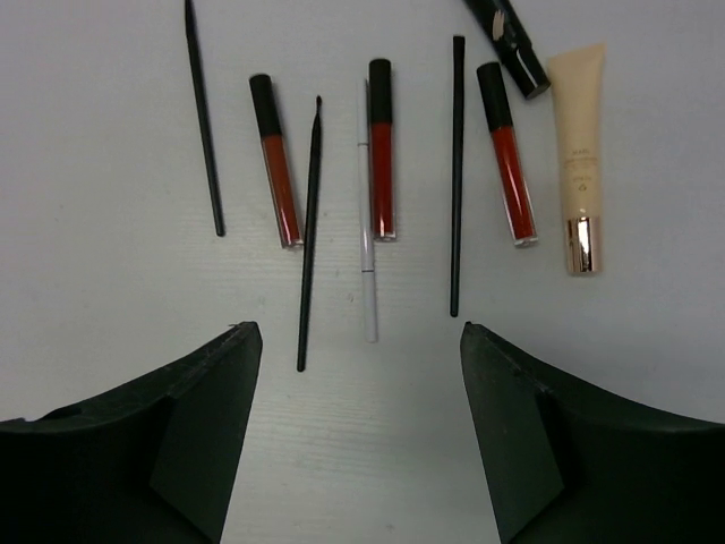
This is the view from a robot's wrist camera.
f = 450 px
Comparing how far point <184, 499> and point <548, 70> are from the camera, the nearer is point <184, 499>.
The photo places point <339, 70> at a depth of 26 cm.
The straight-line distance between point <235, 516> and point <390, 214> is 20 cm.
